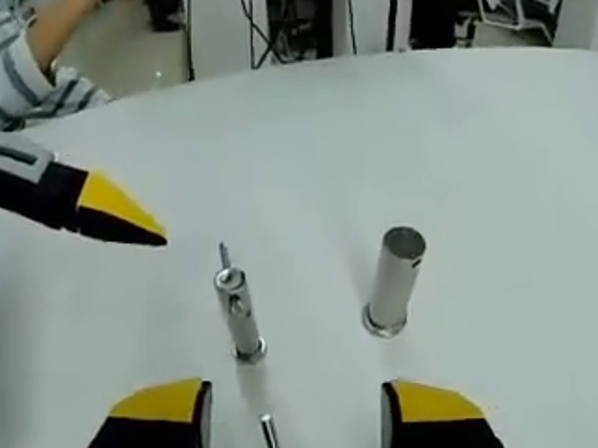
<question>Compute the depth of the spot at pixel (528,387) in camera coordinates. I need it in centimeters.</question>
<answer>Roughly 17.7 centimeters.</answer>
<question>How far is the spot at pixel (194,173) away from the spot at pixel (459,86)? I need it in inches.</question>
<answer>I'd say 12.6 inches.</answer>
